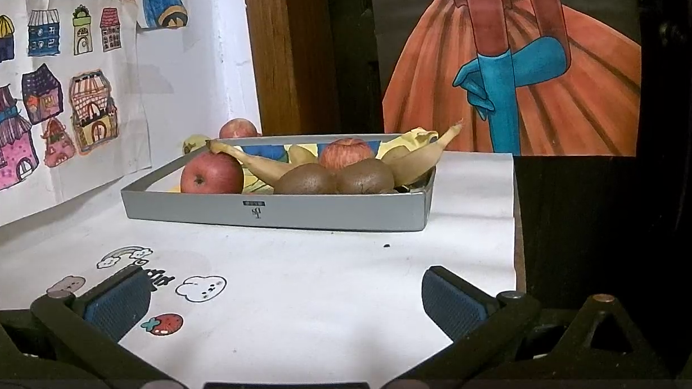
Edge to edge, the red apple at (x=211, y=173) spans 4.3 cm.
Lengthwise, the red apple at (x=211, y=173) comes in at around 6.8 cm.
Judging by eye, the orange dress at (x=588, y=109) is 71.0 cm from the camera.
Of the grey tray at (x=404, y=211) and the red apple at (x=211, y=173), the camera is closer to the grey tray.
